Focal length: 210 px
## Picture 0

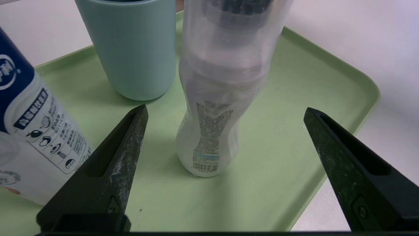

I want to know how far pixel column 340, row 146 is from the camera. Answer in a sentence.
Measured from the camera, pixel column 340, row 146 is 91 mm away.

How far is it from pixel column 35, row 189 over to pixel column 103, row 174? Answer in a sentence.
In the real scene, pixel column 35, row 189 and pixel column 103, row 174 are separated by 75 mm, point to point.

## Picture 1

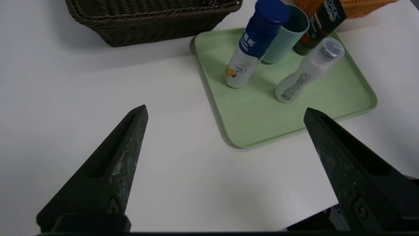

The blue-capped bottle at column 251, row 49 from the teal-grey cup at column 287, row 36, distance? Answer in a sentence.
As the crow flies, the blue-capped bottle at column 251, row 49 to the teal-grey cup at column 287, row 36 is 109 mm.

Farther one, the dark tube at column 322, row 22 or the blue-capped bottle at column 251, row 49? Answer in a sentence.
Of the dark tube at column 322, row 22 and the blue-capped bottle at column 251, row 49, the one farther from the camera is the dark tube.

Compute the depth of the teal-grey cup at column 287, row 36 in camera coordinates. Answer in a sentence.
From the viewpoint of this photo, the teal-grey cup at column 287, row 36 is 388 mm away.

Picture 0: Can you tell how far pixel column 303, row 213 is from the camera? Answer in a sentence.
The distance between the lens and pixel column 303, row 213 is 171 mm.

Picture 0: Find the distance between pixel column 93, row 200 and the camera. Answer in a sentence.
Pixel column 93, row 200 lies at roughly 66 mm from the camera.

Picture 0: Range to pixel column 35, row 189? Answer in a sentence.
The z-distance from the camera to pixel column 35, row 189 is 118 mm.

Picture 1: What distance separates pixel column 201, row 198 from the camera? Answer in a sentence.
The distance between the camera and pixel column 201, row 198 comes out to 343 mm.

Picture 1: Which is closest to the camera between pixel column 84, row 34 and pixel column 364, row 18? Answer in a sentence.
Between pixel column 84, row 34 and pixel column 364, row 18, the lens is nearest to pixel column 84, row 34.

